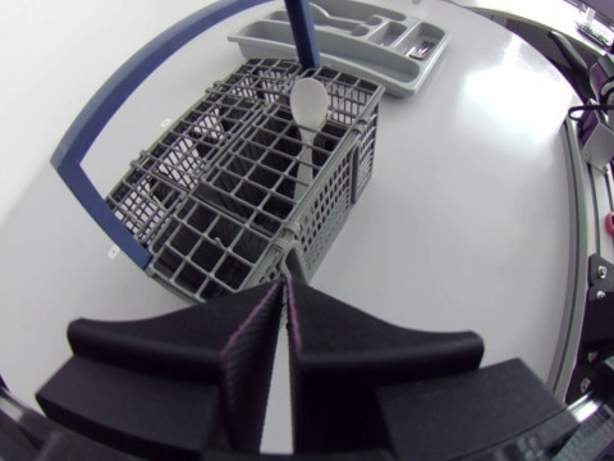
point (x=128, y=281) depth estimate (cm)	35.5
point (x=87, y=88) depth estimate (cm)	56.9
point (x=86, y=68) depth estimate (cm)	53.3
point (x=60, y=119) depth estimate (cm)	53.6
point (x=505, y=287) depth estimate (cm)	29.1
point (x=426, y=16) depth estimate (cm)	58.4
point (x=54, y=224) depth estimate (cm)	41.1
